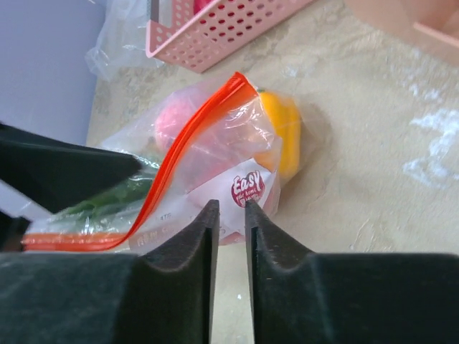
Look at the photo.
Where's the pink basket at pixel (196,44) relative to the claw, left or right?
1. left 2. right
1.

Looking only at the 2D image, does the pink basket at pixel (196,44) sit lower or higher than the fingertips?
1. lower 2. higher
2.

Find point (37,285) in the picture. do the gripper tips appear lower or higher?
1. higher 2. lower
1.

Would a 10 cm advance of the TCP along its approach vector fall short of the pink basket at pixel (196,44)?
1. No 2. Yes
2.

